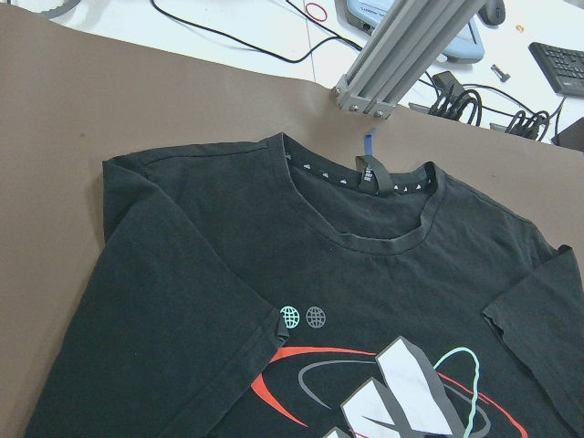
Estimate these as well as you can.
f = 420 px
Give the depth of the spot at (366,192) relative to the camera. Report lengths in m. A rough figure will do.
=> 0.43 m
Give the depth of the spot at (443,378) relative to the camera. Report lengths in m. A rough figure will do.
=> 0.37 m
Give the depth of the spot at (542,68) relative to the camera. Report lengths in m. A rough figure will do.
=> 0.95 m
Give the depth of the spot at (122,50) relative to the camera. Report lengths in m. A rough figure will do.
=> 0.40 m
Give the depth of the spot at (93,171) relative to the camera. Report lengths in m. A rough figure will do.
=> 0.34 m
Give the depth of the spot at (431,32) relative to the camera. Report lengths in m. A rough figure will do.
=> 0.39 m
